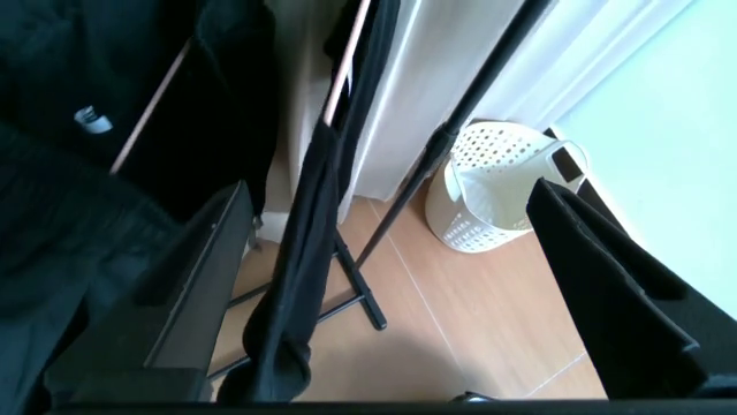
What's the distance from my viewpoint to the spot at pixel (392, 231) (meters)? approximately 1.322m
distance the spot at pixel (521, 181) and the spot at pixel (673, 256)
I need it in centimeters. approximately 58.1cm
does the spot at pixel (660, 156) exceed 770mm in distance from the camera yes
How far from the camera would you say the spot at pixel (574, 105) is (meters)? approximately 1.362m
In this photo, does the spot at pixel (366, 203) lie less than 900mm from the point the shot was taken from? no
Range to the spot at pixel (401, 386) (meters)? approximately 1.105m
